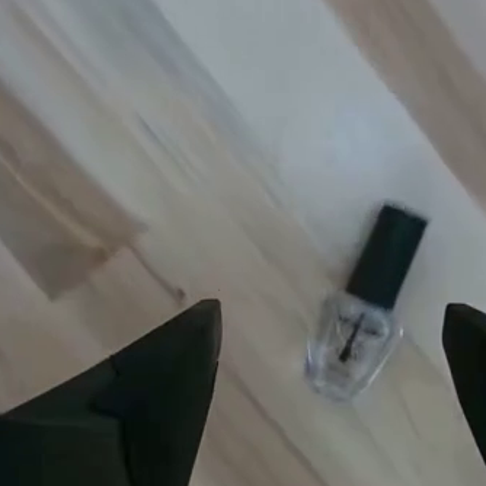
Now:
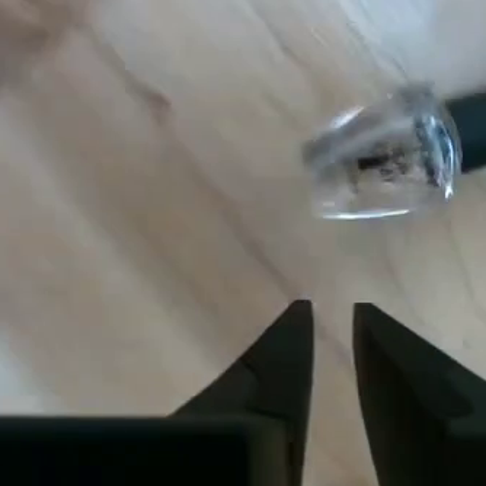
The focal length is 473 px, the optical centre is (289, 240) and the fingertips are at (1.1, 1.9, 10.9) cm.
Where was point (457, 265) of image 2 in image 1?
[406, 417]
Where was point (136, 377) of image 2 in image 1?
out of view
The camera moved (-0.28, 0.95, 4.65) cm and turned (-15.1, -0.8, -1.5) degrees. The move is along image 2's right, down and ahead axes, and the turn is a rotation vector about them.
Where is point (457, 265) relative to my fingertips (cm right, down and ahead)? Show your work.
Same point in image 1: (406, 417)
Lens distortion: small
Without the rotation = (406, 417) rotated by (15.1, 0.8, 1.5) degrees = (403, 288)
Shift in x = 403 - 457 = -54 px
Pixels from centre = 403 - 289 = 114 px
Depth = (focal length · move right - pixels from centre · move ahead) / shift = (473 · (-0.28) - 114 · 4.65) / (-54) = (-132.44 - 530.1) / (-54) = -662.54 / (-54) = 12.3 cm
Right of the camera = (x - centre x) · depth / focal length = (457 - 289) · 12.3 / 473 = 4.4 cm
Down from the camera = (y - centre y) · depth / focal length = (265 - 240) · 12.3 / 473 = 0.7 cm
From the fingertips = (right, down, depth) - fingertips = (4.4, 0.7, 12.3) - (1.1, 1.9, 10.9) = (3.3, -1.2, 1.4) cm
Is that point where the fingertips would close? no
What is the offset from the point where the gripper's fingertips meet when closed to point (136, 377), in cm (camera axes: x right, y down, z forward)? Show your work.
Same point in image 1: out of view, so can't triangulate
Depth by eye ≈ 13.6 cm
Right of the camera = (x - centre x) · depth / focal length = (136 - 289) · 13.6 / 473 = -4.4 cm
Down from the camera = (y - centre y) · depth / focal length = (377 - 240) · 13.6 / 473 = 3.9 cm
From the fingertips = (right, down, depth) - fingertips = (-4.4, 3.9, 13.6) - (1.1, 1.9, 10.9) = (-5.5, 2.0, 2.7) cm
Is that point where the fingertips would close? no
